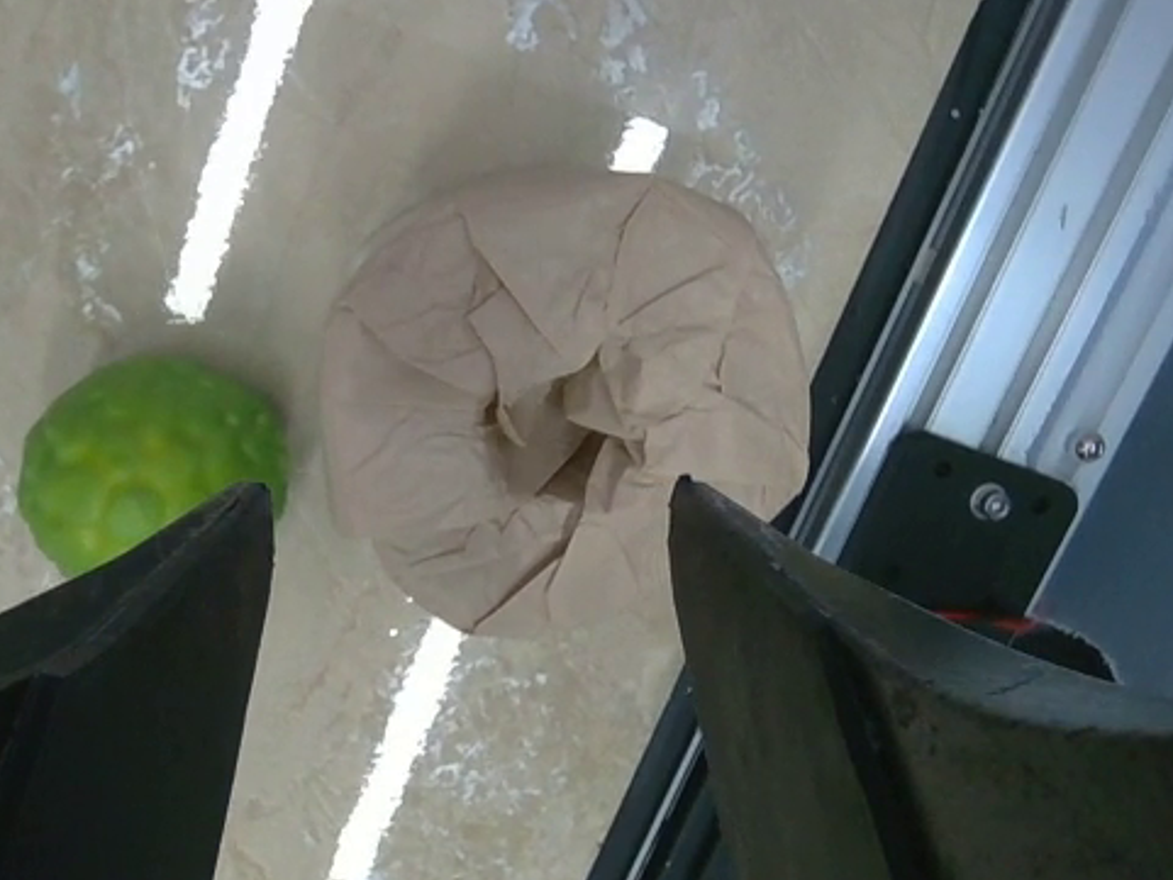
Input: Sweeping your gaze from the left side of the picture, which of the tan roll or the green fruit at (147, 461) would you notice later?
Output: The tan roll
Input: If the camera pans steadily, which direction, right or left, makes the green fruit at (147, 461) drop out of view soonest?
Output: Right
